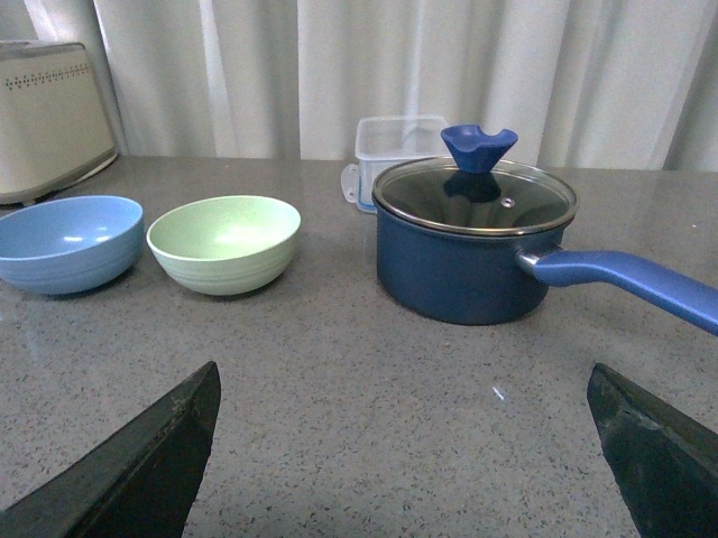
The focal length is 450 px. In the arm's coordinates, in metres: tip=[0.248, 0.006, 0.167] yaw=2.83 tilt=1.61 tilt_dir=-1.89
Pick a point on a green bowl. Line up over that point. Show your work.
Green bowl: pixel (226, 246)
Where the gripper would land: below the image
Gap right in the image ≈ -0.146 m
Gap up in the image ≈ 0.333 m
Image right, in the arm's axes = (cos(yaw), sin(yaw)) = (cos(2.83), sin(2.83)) = (-0.952, 0.307)
Image up, in the arm's axes = (-sin(yaw), cos(yaw)) = (-0.307, -0.952)
Move = gap right × image right + gap up × image up = -0.146 × (-0.952, 0.307) + 0.333 × (-0.307, -0.952) = (0.037, -0.362) m
Goal = tip + move = (0.248, 0.006) + (0.037, -0.362) = (0.285, -0.356) m
Distance to move = √(0.037² + (-0.362)²) = 0.364 m
Lined up before moving (within 0.02 m)? 0.364 ≥ 0.02, so no
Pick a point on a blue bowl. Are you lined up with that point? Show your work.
Blue bowl: pixel (58, 262)
Where the gripper would land: below the image
Gap right in the image ≈ -0.251 m
Gap up in the image ≈ 0.238 m
Image right, in the arm's axes = (cos(yaw), sin(yaw)) = (cos(2.83), sin(2.83)) = (-0.952, 0.307)
Image up, in the arm's axes = (-sin(yaw), cos(yaw)) = (-0.307, -0.952)
Move = gap right × image right + gap up × image up = -0.251 × (-0.952, 0.307) + 0.238 × (-0.307, -0.952) = (0.166, -0.304) m
Goal = tip + move = (0.248, 0.006) + (0.166, -0.304) = (0.414, -0.298) m
Distance to move = √(0.166² + (-0.304)²) = 0.346 m
Lined up (within 0.02 m)? 0.346 ≥ 0.02, so no
